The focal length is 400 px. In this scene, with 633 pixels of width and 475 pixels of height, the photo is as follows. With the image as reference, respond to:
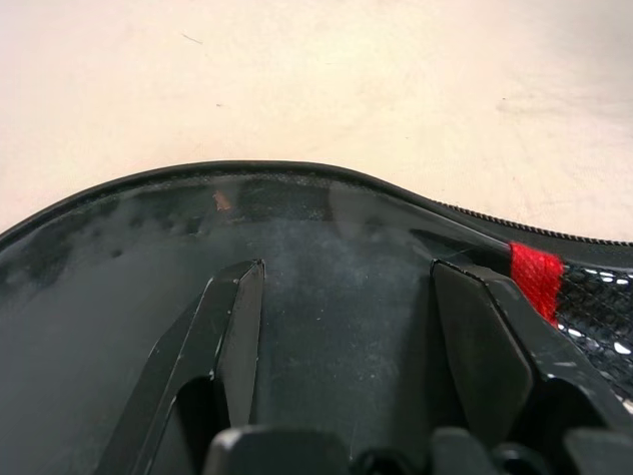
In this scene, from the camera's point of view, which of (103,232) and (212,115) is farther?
(212,115)

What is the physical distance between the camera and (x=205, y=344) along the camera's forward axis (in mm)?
64

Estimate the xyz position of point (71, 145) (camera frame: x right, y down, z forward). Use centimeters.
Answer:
(-10.2, -3.8, 16.2)

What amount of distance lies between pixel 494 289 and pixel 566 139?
3.94 inches

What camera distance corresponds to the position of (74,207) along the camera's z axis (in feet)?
0.404

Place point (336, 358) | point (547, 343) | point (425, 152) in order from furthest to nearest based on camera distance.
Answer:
1. point (425, 152)
2. point (336, 358)
3. point (547, 343)

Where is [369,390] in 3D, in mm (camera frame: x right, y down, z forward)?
(12, 36, 92)

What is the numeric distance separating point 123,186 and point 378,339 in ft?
0.304

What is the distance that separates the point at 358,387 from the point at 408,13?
0.189 m

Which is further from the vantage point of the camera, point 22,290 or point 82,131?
point 82,131

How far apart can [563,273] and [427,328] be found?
0.112 feet

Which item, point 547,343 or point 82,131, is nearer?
point 547,343

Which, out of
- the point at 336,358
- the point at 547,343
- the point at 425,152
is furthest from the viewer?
the point at 425,152

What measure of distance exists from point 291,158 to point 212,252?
0.051 m

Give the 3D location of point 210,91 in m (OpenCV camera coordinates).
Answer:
(-0.047, -0.065, 0.176)

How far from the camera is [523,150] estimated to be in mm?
144

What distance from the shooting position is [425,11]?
7.91 inches

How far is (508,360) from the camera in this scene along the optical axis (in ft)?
0.213

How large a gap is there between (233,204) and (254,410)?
0.200 ft

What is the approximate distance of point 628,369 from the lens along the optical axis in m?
0.087

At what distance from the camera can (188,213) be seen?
12.3 cm

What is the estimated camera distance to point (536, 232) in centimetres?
10.8

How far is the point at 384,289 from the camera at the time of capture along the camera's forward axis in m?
0.106
